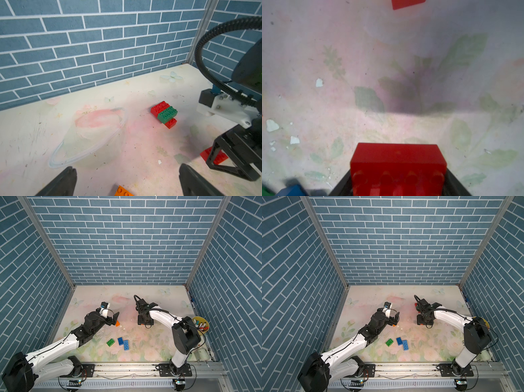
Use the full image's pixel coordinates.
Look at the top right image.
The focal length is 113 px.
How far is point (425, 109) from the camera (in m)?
0.139
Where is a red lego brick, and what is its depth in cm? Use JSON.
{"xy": [397, 161], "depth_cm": 6.9}
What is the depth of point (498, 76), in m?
0.123
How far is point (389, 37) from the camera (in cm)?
12.0
